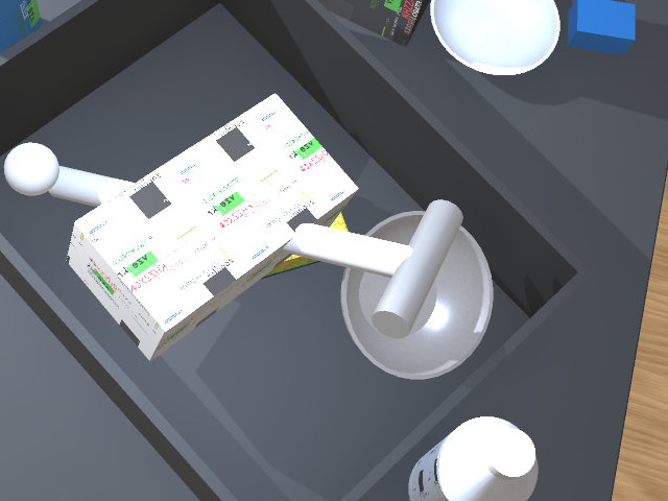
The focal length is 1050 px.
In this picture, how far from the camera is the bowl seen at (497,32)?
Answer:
95.3 centimetres
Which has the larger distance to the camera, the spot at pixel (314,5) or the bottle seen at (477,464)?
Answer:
the spot at pixel (314,5)
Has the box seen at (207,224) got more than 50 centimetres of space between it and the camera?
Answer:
yep
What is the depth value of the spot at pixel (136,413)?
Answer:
72.5 centimetres
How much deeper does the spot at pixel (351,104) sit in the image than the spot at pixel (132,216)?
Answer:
14.8 centimetres
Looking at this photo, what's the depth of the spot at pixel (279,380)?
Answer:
81.9 centimetres
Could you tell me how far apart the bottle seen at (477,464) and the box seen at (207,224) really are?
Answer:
24.3 centimetres
